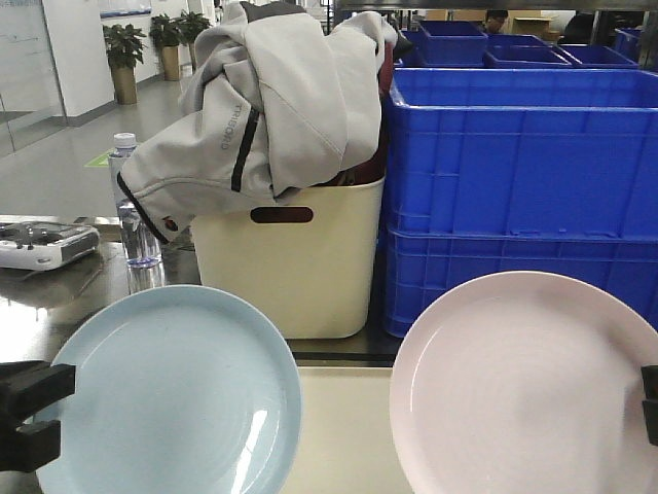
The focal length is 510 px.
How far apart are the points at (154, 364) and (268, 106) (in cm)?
25.5
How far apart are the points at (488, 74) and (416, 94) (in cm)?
12.3
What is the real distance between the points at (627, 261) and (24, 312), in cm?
86.2
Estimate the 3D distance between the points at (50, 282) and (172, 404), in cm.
60.8
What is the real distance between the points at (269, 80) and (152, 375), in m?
0.286
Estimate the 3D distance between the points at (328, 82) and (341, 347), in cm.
35.8
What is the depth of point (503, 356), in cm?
35.5
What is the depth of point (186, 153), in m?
0.495
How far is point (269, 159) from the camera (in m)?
0.492
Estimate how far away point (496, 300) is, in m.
0.369
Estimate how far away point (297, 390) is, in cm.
38.5
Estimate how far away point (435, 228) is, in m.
0.631
